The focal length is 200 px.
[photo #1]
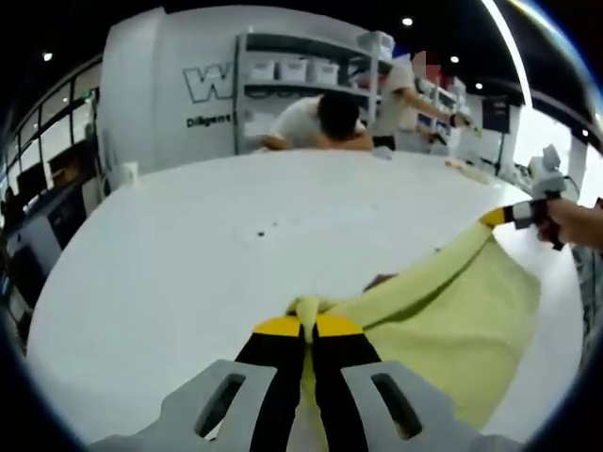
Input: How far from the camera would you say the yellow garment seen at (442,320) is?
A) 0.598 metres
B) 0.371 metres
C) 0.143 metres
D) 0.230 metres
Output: C
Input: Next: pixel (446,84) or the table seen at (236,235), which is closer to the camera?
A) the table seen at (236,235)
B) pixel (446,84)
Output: A
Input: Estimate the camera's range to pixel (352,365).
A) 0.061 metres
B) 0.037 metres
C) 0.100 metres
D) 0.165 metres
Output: A
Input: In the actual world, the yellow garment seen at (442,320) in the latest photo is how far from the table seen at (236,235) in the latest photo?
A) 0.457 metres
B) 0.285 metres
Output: B
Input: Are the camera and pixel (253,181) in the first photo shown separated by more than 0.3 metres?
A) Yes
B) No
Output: A
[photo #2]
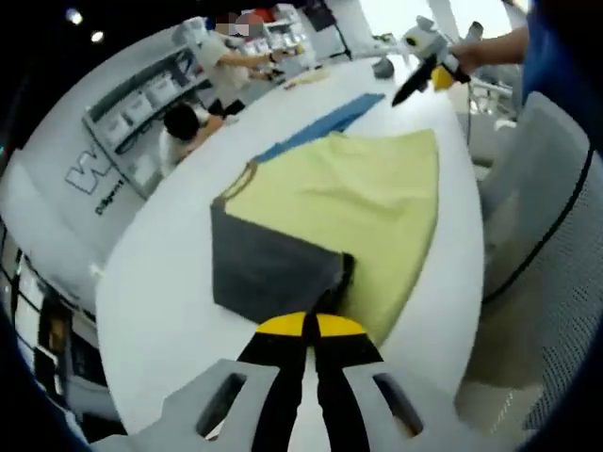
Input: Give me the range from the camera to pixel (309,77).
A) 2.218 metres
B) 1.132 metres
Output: B
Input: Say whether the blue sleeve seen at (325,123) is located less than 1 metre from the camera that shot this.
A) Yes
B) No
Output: A
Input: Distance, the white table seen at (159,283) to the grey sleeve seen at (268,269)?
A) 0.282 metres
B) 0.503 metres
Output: A
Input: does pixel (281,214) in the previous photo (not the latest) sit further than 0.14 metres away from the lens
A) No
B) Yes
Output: B
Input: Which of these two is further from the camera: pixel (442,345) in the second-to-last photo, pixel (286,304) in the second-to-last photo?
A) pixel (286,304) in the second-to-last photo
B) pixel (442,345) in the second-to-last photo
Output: A
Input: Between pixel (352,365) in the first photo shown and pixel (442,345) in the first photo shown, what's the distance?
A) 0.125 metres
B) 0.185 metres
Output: A
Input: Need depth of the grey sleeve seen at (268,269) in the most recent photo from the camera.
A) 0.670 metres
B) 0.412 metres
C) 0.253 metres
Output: C
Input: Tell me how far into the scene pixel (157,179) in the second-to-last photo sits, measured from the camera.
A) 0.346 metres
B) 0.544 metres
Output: B
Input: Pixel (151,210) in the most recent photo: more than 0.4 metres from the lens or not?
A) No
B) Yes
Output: B
